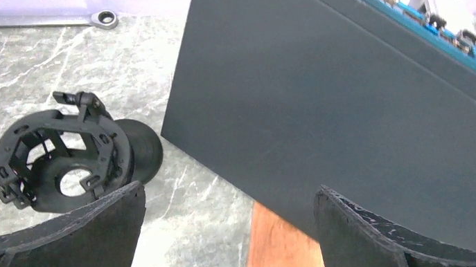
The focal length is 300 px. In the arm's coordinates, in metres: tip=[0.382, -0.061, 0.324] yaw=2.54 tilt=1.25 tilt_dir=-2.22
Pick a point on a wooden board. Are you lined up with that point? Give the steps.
Wooden board: pixel (284, 265)
Spot straight below the gripper: (204, 239)
Error right in the picture ≈ 0.115 m
Error up in the picture ≈ -0.034 m
Picture right, in the arm's axes = (cos(yaw), sin(yaw)) = (cos(2.54), sin(2.54)) = (-0.824, 0.566)
Picture up, in the arm's axes = (-sin(yaw), cos(yaw)) = (-0.566, -0.824)
Move = error right × picture right + error up × picture up = 0.115 × (-0.824, 0.566) + (-0.034) × (-0.566, -0.824) = (-0.076, 0.093) m
Target = tip + move = (0.382, -0.061) + (-0.076, 0.093) = (0.306, 0.032) m
Distance to move = √((-0.076)² + 0.093²) = 0.120 m
Lined up (within 0.02 m)? 0.120 ≥ 0.02, so no
